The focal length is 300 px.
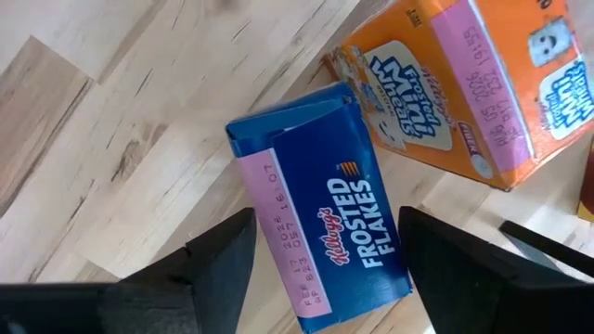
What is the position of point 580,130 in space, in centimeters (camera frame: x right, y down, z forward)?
(9.2, -1.2, 9.8)

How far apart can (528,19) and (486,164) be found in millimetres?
45

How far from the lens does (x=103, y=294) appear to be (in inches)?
1.46

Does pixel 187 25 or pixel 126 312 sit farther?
pixel 187 25

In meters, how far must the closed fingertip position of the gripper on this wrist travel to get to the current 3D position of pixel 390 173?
0.128

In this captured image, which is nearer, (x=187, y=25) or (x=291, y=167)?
(x=291, y=167)

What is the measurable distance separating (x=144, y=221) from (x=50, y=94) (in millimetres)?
95

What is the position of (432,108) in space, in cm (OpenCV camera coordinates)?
(4.9, -2.2, 11.3)

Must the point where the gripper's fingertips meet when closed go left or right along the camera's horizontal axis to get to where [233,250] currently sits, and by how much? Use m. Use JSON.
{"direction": "left", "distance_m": 0.029}

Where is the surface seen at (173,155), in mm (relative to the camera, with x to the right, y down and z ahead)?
(-85, -8, 196)

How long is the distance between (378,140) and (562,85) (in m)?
0.112

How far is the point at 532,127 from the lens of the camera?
0.307ft

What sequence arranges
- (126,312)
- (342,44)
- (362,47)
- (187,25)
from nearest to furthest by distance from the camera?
(126,312) < (362,47) < (342,44) < (187,25)

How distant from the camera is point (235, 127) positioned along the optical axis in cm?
8.2

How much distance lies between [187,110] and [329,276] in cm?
14.8

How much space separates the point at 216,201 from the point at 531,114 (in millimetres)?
178

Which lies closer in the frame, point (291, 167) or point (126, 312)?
point (126, 312)

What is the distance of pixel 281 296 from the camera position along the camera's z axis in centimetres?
22.9

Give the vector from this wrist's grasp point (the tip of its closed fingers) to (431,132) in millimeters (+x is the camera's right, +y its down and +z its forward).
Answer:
(43, -33, 16)

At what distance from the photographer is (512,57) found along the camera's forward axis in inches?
3.43

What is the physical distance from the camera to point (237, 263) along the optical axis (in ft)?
0.275

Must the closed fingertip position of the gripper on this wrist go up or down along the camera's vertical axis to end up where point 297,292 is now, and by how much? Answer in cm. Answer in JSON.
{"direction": "down", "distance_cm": 2.0}

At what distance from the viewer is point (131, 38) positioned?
17.9cm

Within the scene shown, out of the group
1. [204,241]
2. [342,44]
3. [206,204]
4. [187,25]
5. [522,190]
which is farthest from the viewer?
[522,190]

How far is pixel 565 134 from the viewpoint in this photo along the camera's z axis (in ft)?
0.318

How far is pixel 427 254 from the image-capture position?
84 millimetres

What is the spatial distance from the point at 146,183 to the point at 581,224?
0.356 meters
